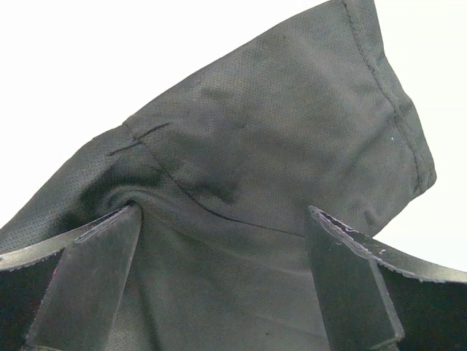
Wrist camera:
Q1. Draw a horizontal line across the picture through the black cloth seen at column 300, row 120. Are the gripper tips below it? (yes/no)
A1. Yes

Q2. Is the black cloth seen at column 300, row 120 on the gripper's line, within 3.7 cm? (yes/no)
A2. No

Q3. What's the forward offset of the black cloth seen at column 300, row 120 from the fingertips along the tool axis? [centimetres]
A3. 4.4 cm

